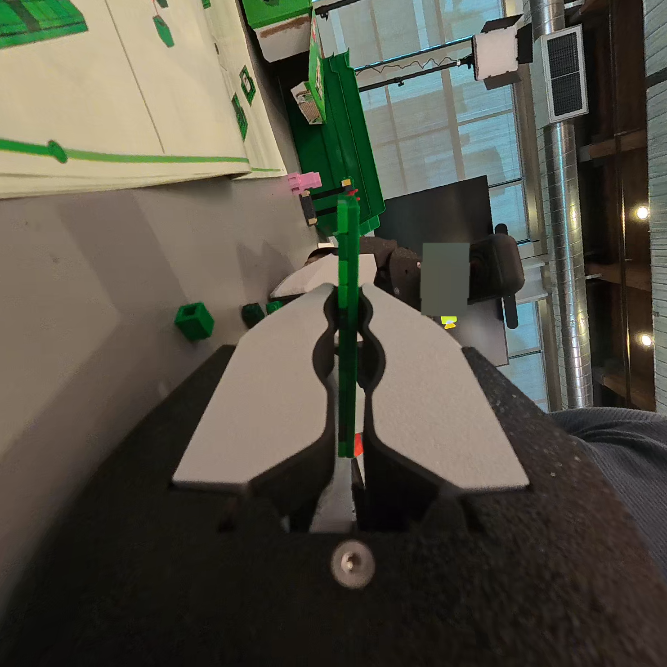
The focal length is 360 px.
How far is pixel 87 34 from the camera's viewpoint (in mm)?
99

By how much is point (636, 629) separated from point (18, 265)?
0.113 metres

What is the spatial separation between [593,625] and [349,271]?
0.298ft

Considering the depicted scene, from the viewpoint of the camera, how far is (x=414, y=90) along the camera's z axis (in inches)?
148.83

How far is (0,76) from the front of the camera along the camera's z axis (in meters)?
0.073

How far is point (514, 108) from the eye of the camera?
3.775m

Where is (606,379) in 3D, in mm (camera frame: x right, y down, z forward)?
(3066, 491, 3945)

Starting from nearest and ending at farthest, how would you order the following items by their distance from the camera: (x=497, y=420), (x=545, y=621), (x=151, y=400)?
(x=545, y=621)
(x=497, y=420)
(x=151, y=400)

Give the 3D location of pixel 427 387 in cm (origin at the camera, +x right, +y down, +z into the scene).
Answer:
(2.2, 1.2, 8.3)

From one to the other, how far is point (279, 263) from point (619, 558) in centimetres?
26.8

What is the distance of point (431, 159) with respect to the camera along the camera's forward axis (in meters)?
4.000

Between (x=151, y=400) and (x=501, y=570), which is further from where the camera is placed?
(x=151, y=400)

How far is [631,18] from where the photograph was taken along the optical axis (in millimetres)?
2552

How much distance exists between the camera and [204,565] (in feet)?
0.171

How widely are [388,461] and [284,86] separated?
708 millimetres

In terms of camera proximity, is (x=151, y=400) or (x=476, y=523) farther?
(x=151, y=400)

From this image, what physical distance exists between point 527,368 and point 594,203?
2182mm

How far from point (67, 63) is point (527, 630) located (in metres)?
0.146

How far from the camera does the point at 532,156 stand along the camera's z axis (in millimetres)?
3799

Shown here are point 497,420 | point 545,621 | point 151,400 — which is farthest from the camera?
point 151,400

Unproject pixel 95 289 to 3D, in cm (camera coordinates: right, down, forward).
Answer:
(-5.6, -1.1, 8.8)

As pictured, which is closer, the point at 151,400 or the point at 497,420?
the point at 497,420

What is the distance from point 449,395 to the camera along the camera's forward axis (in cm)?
8.1
